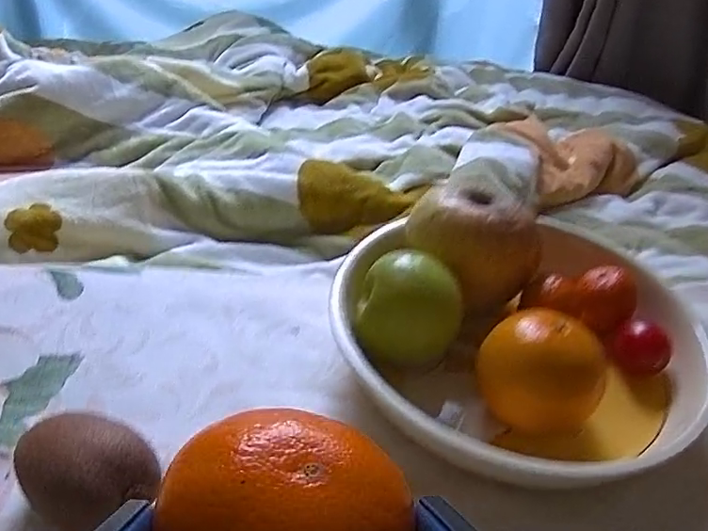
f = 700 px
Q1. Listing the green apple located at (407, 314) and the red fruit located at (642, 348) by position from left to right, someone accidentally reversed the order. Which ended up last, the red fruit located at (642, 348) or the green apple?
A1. the green apple

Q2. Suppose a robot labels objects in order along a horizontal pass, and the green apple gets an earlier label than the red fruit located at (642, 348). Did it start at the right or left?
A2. left

